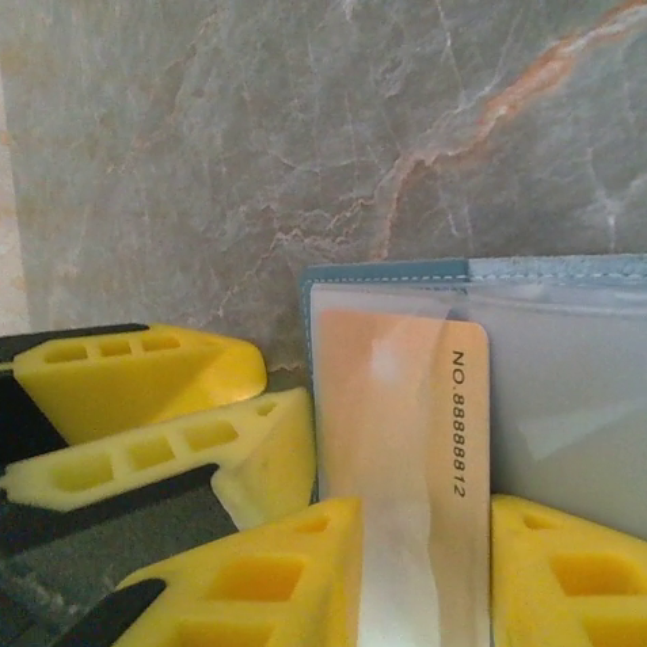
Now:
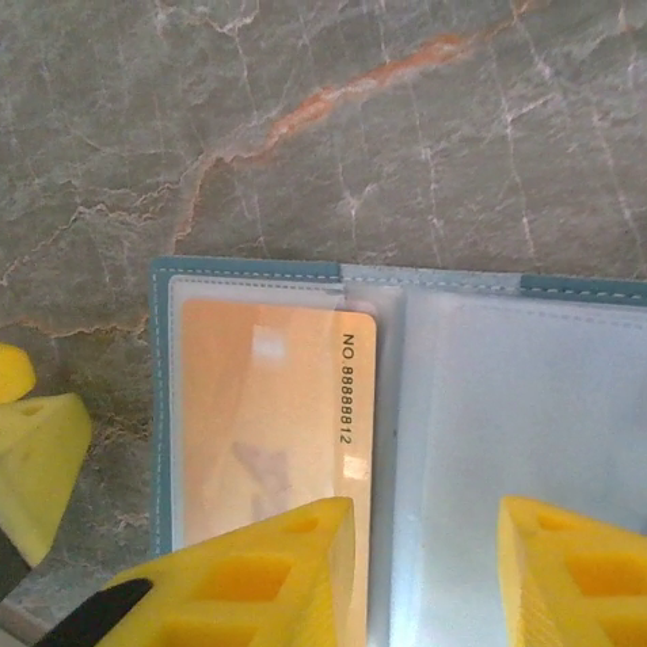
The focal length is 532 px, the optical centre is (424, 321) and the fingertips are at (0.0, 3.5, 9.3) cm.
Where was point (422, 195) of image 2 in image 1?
out of view
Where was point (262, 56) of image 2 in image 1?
[470, 13]
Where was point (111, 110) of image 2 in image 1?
[304, 121]
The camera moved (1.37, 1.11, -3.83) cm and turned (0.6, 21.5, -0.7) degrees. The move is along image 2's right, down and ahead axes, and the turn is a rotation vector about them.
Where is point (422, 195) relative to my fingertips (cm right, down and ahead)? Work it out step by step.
In image 1: out of view, so can't triangulate
Depth by eye: about 11.6 cm
Right of the camera = (x - centre x) * depth / focal length = (422 - 424) * 11.6 / 532 = 0.0 cm
Down from the camera = (y - centre y) * depth / focal length = (195 - 321) * 11.6 / 532 = -2.7 cm
Offset = (right, down, depth) - fingertips = (0.0, -2.7, 11.6) - (0.0, 3.5, 9.3) = (0.0, -6.2, 2.3) cm
Between the fingers? no
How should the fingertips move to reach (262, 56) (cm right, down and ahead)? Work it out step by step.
In image 1: (470, 13)
Lens distortion: small
Corrected for the turn = (470, 13) rotated by (-0.6, -21.5, 0.7) degrees = (270, 8)
Shift in y = 8 - 56 = -48 px
Pixels from centre = 8 - 321 = -313 px
Depth = (focal length * move down - pixels from centre * move ahead) / shift = (532 * 1.11 - (-313) * (-3.83)) / (-48) = (590.52 - 1198.79) / (-48) = -608.27 / (-48) = 12.7 cm
Right of the camera = (x - centre x) * depth / focal length = (262 - 424) * 12.7 / 532 = -3.9 cm
Down from the camera = (y - centre y) * depth / focal length = (56 - 321) * 12.7 / 532 = -6.3 cm
Offset = (right, down, depth) - fingertips = (-3.9, -6.3, 12.7) - (0.0, 3.5, 9.3) = (-3.9, -9.8, 3.4) cm
Between the fingers? no
